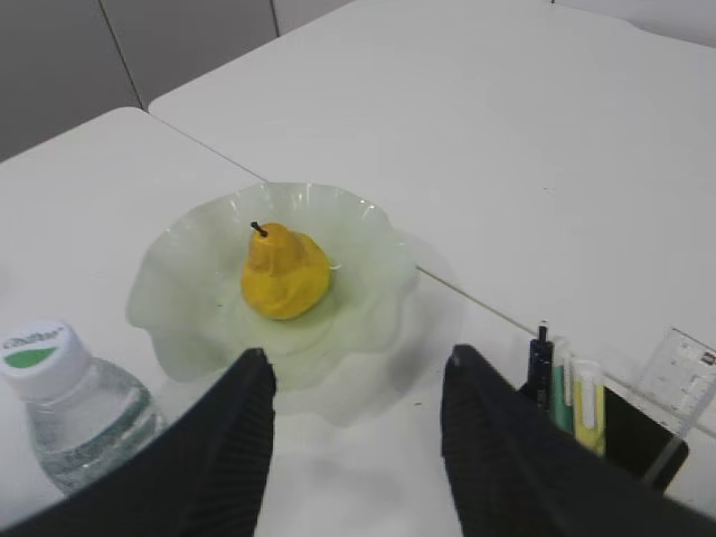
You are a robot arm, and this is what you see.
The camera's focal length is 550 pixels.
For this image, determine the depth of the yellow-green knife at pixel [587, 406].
~0.285 meters
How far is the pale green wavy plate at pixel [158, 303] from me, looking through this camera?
~0.434 meters
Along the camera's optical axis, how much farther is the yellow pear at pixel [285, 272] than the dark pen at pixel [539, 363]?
~0.142 meters
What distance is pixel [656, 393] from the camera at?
~0.267 meters
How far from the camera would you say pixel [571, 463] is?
~0.075 meters
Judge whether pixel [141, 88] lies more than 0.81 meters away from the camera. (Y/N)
Y
